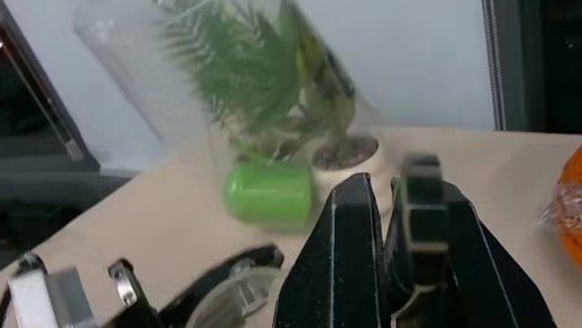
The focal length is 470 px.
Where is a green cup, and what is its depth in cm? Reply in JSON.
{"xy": [271, 189], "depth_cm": 47.3}
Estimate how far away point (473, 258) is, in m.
0.069
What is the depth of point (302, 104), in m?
0.429
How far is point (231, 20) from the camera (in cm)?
39.2
